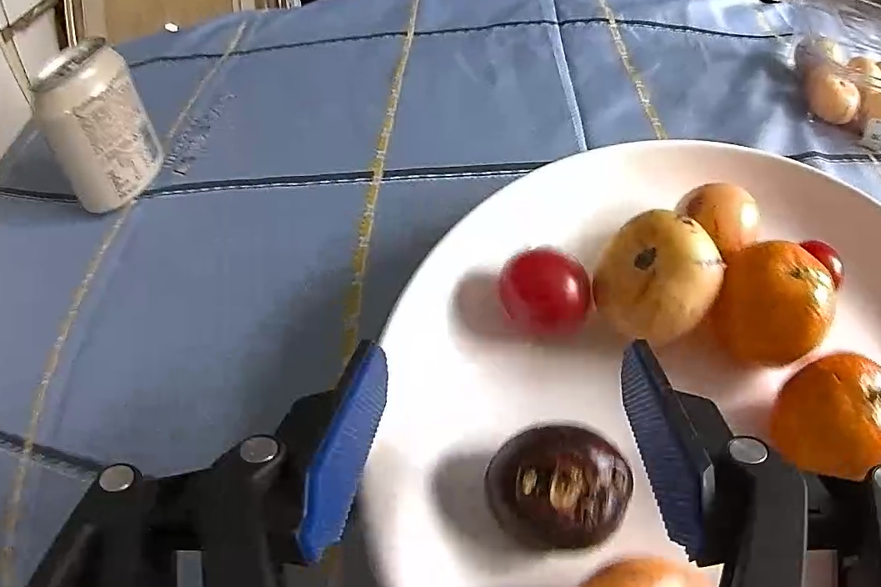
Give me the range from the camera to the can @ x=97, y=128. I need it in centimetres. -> 20.5 cm.
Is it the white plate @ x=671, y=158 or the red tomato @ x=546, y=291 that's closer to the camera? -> The red tomato.
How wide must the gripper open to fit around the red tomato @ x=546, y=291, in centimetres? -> 3.1 cm.
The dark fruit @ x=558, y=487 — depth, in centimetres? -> 12.5 cm.
